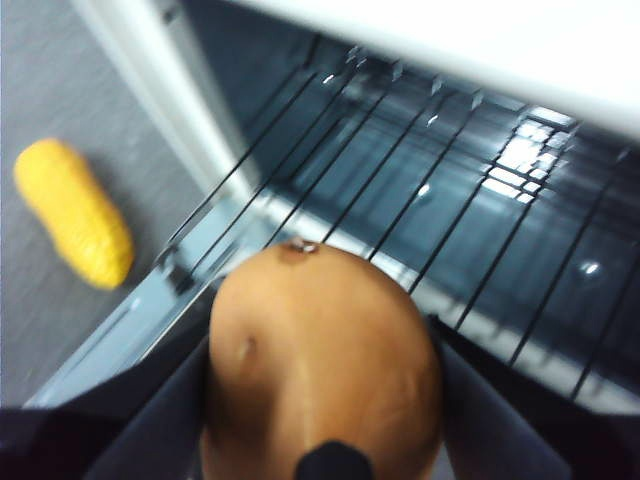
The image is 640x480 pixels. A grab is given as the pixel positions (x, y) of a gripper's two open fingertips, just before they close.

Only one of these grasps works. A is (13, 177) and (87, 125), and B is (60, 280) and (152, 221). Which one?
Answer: B

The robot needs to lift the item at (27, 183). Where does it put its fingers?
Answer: [[48, 246], [127, 192]]

